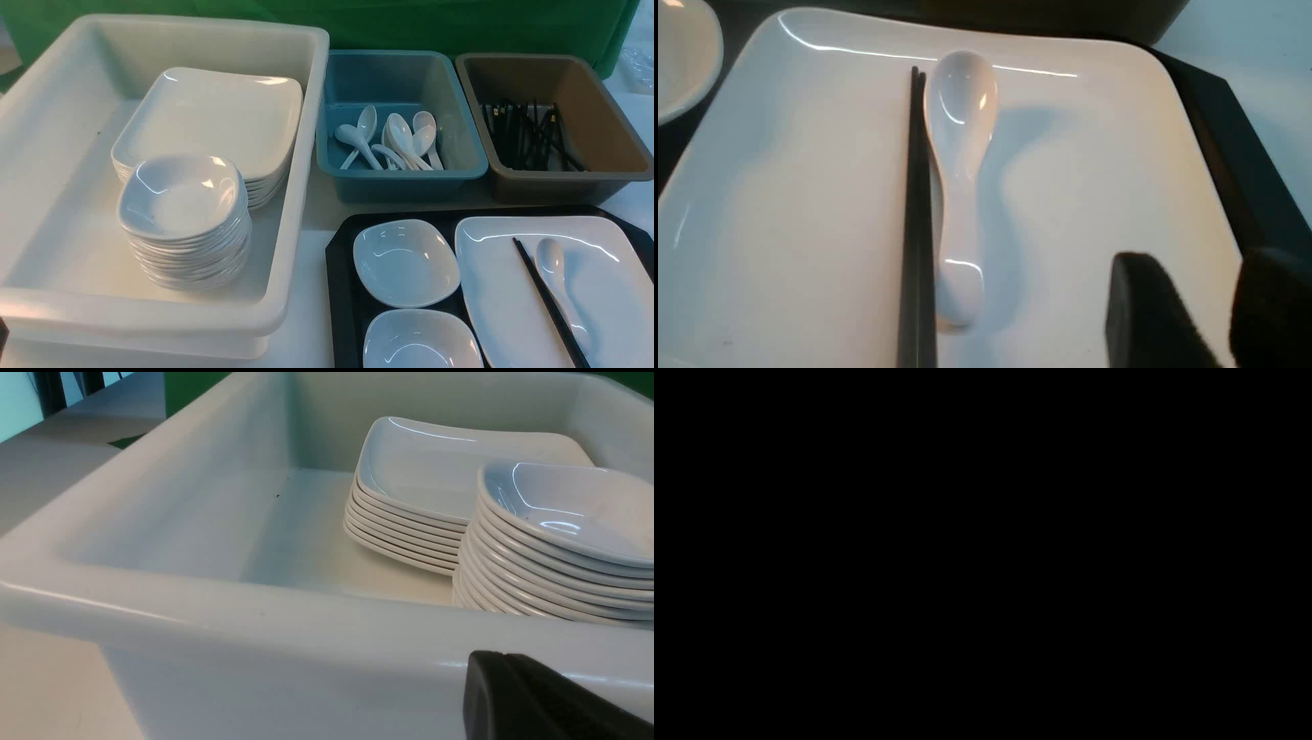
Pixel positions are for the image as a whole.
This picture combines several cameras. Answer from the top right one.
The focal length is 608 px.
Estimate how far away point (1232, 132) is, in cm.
31.2
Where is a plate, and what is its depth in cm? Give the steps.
Position in the image: (803, 186)
Edges: (666, 187), (1214, 187)
Span in the image = 1214 - 666 = 548 px
Physical span ≈ 24.7 cm
Depth = focal length · physical span / span in the image = 608 · 24.7 / 548 = 27.4 cm
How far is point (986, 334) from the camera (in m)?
0.233
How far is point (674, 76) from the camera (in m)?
0.322
